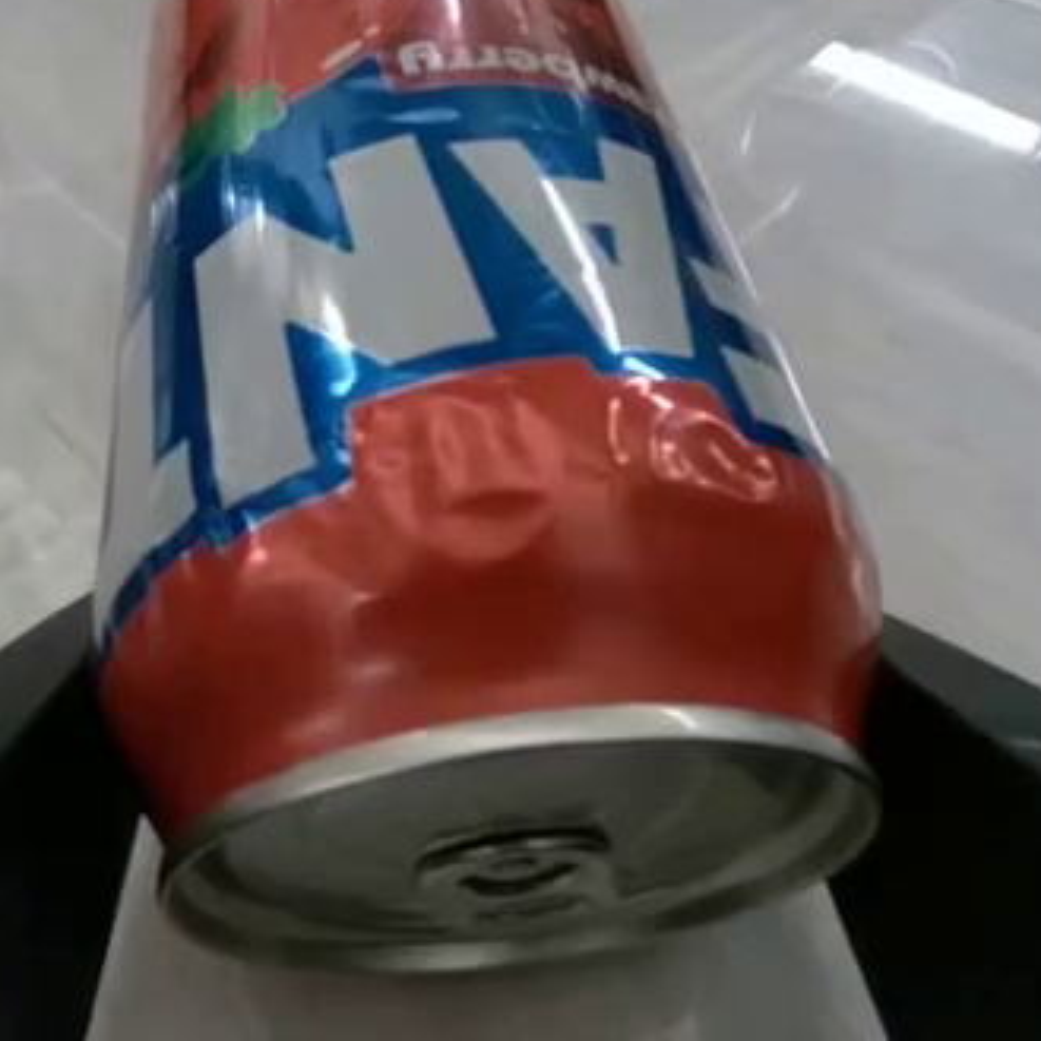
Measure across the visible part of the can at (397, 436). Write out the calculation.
True size ≈ 5.5 cm
Endpoints: (115, 436), (814, 436)
Apparent size = 814 − 115 = 699 px
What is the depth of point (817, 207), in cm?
18.4
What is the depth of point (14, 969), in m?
0.07
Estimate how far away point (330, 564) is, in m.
0.07
